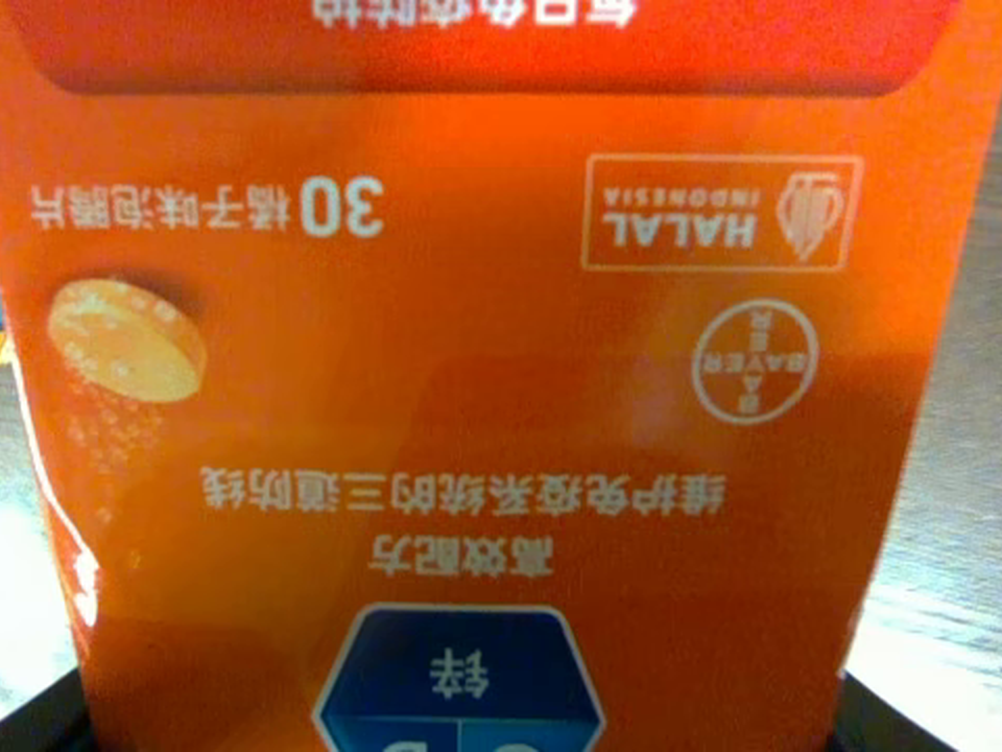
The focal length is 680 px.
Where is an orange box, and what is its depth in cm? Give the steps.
Location: (476, 293)
Opposite edges: (19, 376), (925, 376)
Apparent size = 925 - 19 = 906 px
True size ≈ 6.5 cm
Distance from the camera = focal length · true size / apparent size = 680 · 6.5 / 906 = 4.9 cm
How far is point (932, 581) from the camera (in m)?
0.276
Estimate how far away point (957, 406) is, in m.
0.260
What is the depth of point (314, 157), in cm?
4.4
